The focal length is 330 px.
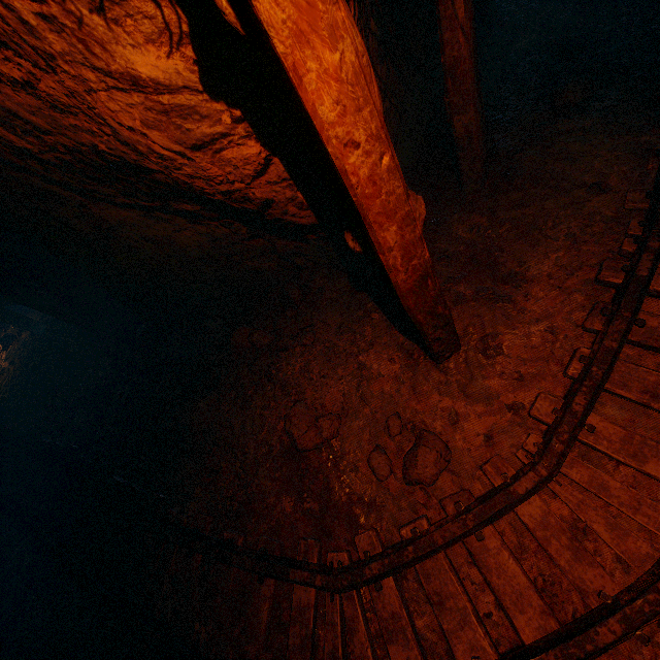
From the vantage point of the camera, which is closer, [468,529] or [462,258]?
[468,529]

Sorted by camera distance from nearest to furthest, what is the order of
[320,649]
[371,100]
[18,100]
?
[371,100]
[18,100]
[320,649]

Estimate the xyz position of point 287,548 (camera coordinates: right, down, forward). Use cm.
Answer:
(-36, 185, 279)

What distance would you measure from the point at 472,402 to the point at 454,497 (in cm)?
73

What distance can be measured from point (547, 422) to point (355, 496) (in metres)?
1.56

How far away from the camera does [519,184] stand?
126 inches

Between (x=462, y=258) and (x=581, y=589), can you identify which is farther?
(x=462, y=258)

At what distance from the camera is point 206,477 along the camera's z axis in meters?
3.46

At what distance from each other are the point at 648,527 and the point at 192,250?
4.36m

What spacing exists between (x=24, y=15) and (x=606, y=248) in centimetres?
391

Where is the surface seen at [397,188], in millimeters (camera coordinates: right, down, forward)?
(274, -575, 1338)

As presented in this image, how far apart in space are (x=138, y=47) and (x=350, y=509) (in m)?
3.23

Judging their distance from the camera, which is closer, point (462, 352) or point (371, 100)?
point (371, 100)

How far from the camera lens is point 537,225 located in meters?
2.98

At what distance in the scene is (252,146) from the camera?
2100mm

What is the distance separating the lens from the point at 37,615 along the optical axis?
3.65 m

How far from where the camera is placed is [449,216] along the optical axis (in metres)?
3.57

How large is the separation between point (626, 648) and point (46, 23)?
4.19 metres

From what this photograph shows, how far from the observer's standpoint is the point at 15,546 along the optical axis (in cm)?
431

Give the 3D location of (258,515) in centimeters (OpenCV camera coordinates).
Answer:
(-66, 171, 306)

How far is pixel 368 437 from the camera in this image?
2885 millimetres

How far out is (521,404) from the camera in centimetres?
253

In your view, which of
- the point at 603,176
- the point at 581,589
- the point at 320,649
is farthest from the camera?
the point at 603,176
